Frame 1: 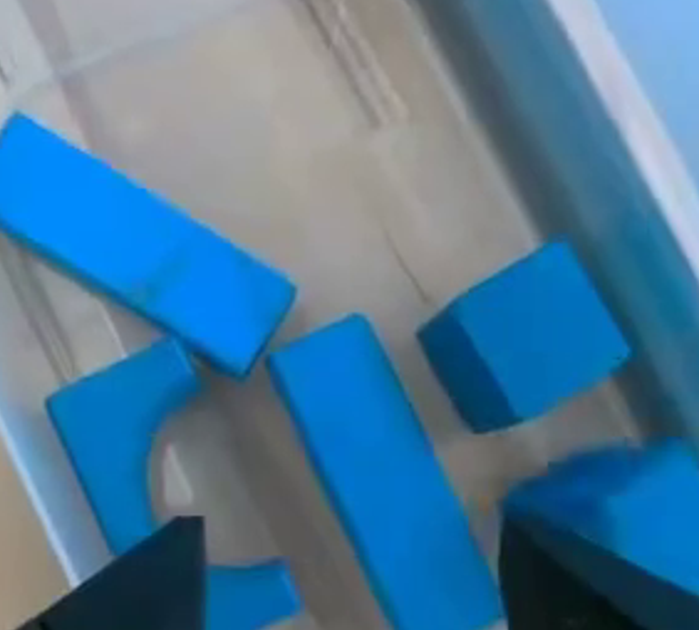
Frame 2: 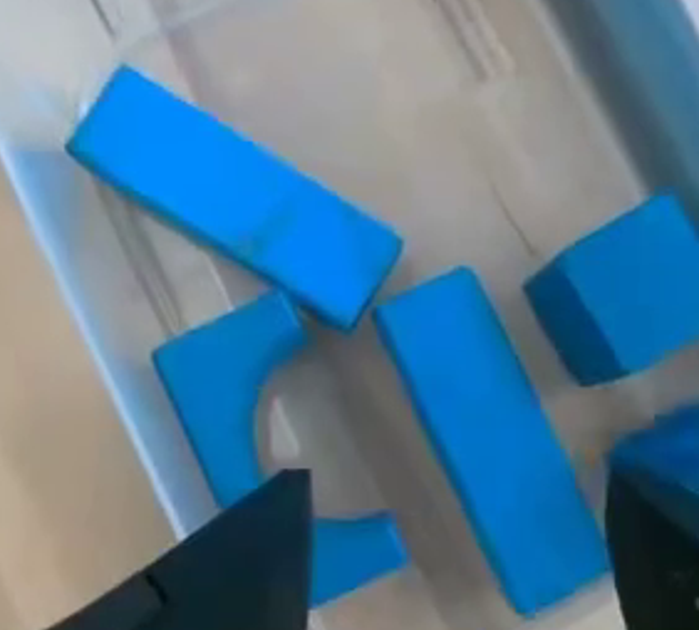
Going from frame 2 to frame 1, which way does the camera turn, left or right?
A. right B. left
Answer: A
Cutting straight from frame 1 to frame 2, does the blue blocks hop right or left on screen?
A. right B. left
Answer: A
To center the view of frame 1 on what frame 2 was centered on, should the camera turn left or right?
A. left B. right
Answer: A
